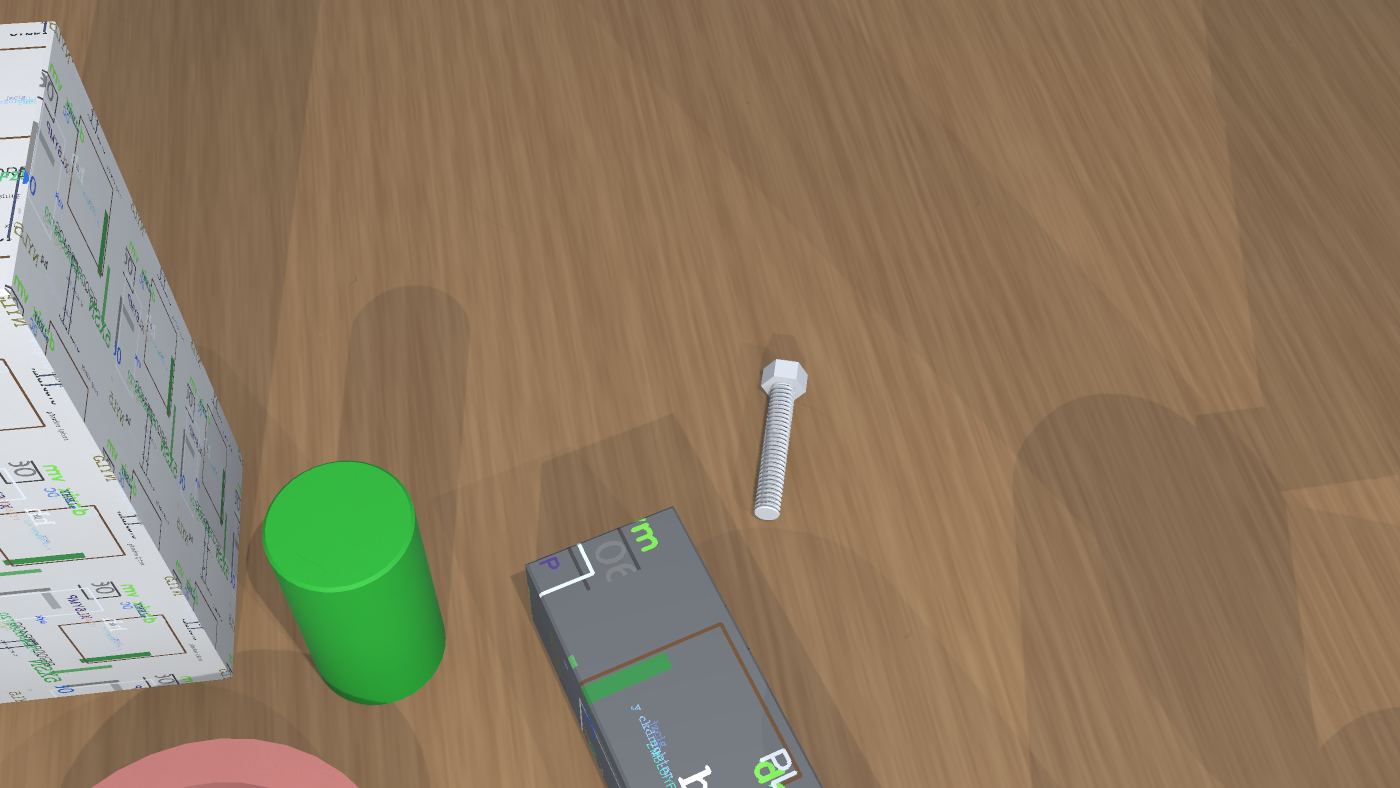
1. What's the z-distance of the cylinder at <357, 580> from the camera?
The depth is 34.2 cm.
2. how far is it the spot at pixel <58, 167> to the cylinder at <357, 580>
11.5 cm
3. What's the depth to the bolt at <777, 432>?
Somewhere near 44.5 cm.
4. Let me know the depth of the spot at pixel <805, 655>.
The spot at pixel <805, 655> sits about 41.3 cm away.
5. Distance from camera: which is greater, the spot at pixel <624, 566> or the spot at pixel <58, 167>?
The spot at pixel <624, 566> is the more distant one.
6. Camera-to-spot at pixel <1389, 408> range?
Somewhere near 47.0 cm.
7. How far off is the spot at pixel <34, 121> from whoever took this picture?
Roughly 28.2 cm from the viewpoint.
